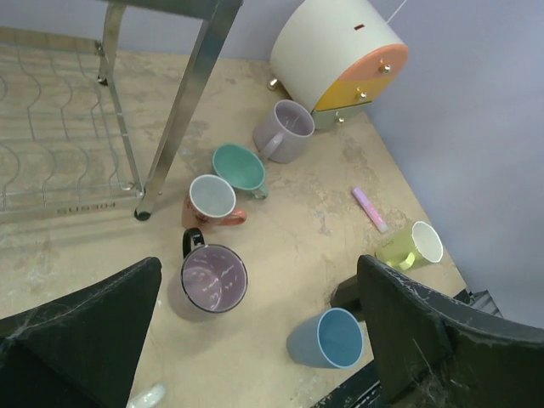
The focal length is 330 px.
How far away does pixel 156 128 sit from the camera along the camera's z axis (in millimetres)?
582

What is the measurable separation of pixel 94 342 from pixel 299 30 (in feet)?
2.207

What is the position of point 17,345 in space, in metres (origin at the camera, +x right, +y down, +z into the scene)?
(-0.051, 0.027, 0.065)

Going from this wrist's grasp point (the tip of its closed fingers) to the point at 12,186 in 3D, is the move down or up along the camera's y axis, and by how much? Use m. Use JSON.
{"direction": "up", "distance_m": 0.052}

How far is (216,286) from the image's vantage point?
19.69 inches

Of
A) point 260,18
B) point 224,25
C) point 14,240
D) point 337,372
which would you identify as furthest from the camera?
point 260,18

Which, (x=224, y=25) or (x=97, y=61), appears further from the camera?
(x=97, y=61)

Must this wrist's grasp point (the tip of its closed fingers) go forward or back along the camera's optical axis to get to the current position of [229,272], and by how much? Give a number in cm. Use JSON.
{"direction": "forward", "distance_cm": 32.2}

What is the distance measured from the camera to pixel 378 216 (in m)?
0.742

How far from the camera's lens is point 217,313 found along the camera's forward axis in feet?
1.315

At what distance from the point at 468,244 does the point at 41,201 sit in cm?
90.7

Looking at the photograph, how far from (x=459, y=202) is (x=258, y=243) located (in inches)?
22.25

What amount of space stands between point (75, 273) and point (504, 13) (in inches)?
36.60

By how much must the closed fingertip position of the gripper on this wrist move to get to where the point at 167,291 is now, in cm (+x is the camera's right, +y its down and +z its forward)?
(-14.7, 9.6, 32.0)

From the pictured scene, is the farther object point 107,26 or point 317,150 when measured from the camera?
point 317,150

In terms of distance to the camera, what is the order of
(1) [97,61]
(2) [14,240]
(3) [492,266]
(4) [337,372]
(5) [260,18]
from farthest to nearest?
(3) [492,266]
(5) [260,18]
(1) [97,61]
(4) [337,372]
(2) [14,240]

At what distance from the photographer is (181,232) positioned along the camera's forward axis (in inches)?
20.42

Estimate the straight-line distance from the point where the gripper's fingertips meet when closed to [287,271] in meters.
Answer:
0.443

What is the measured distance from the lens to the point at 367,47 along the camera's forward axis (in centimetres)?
58.9

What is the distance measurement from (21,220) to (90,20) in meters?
0.362

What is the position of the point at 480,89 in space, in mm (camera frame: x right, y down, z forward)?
(469, -269, 750)

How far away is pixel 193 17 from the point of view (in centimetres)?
24.0

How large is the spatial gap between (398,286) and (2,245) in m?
0.477

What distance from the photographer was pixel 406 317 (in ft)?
0.307

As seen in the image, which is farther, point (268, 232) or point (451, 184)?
point (451, 184)

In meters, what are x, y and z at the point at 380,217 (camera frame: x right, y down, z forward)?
(0.234, 0.023, 0.744)

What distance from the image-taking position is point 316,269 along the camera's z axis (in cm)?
61.4
